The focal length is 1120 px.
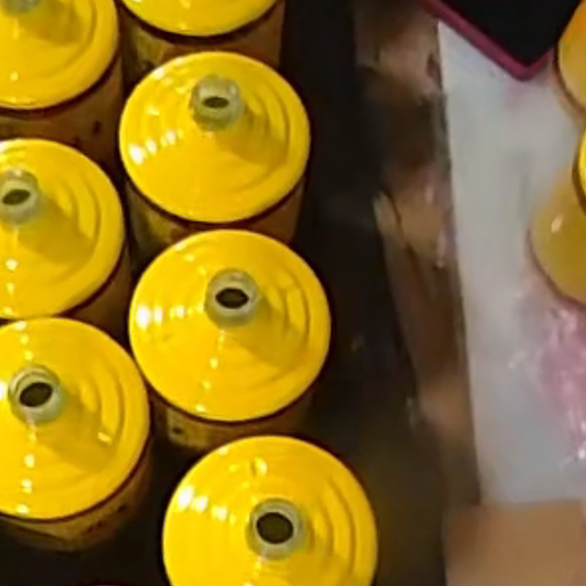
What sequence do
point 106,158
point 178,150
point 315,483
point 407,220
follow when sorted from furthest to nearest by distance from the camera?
point 407,220 > point 106,158 > point 178,150 > point 315,483

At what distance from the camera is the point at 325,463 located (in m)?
0.528

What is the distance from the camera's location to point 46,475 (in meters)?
0.508

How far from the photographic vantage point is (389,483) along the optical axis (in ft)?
2.155

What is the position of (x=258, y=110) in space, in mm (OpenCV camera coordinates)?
(-18, -94, 589)

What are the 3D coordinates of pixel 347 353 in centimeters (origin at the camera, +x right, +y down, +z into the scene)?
(3.4, 3.8, 69.5)

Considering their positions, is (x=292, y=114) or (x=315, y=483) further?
(x=292, y=114)

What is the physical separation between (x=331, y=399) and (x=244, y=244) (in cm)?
15.2

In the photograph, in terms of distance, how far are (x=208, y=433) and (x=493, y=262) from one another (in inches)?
10.12

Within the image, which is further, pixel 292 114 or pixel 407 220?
pixel 407 220

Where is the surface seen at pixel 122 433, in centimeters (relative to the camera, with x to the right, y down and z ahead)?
(-8.0, 6.6, 51.8)

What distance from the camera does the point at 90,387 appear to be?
52.7 cm

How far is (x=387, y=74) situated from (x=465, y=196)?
10.0cm

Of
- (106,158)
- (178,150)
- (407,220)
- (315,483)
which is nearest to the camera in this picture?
(315,483)

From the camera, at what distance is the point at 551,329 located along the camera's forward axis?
27.58 inches

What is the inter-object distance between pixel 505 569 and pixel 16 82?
1.263 ft

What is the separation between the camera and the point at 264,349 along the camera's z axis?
53.9cm

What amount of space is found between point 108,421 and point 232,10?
0.812ft

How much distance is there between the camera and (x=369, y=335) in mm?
702

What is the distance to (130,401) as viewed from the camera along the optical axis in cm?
52.9

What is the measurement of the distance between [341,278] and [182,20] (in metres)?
0.186

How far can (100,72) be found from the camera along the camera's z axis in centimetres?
61.2

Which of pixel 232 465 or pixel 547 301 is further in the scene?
pixel 547 301
